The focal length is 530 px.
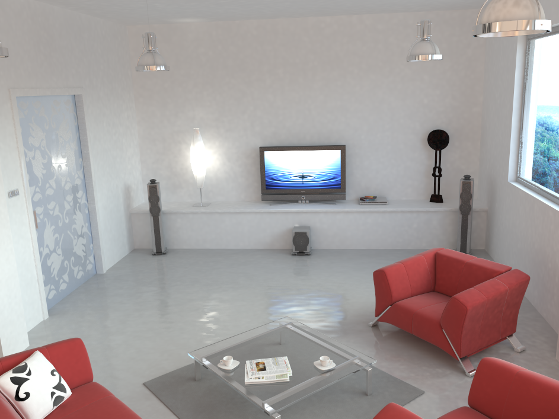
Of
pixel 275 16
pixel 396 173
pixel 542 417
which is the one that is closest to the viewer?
pixel 542 417

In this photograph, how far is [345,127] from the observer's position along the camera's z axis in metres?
8.33

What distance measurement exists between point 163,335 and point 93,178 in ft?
9.04

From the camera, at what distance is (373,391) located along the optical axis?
4.32 meters

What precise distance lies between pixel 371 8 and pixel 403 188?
2805mm

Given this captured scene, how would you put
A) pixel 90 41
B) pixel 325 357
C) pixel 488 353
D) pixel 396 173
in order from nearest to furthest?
pixel 325 357 < pixel 488 353 < pixel 90 41 < pixel 396 173

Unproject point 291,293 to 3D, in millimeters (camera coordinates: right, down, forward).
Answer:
(147, 1038, 6471)

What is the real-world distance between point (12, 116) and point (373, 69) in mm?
5095

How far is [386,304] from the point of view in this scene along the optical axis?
5220 mm

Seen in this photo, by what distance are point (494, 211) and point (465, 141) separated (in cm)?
134

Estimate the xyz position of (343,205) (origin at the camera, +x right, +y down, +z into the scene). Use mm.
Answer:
(1003, -65, 8220)

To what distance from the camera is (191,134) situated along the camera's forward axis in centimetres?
865

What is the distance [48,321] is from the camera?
5926 millimetres

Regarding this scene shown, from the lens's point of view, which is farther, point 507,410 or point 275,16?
point 275,16

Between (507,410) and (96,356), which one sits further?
(96,356)

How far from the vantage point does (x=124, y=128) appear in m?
8.22

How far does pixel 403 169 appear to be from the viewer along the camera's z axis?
27.5 feet

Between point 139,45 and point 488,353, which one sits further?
point 139,45

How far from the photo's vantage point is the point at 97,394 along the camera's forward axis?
147 inches

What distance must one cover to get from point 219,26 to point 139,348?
17.1 ft

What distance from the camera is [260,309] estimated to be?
19.8ft

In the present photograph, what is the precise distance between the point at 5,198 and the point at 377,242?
5.16 metres

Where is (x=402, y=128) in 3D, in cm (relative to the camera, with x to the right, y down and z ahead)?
(193, -127, 824)
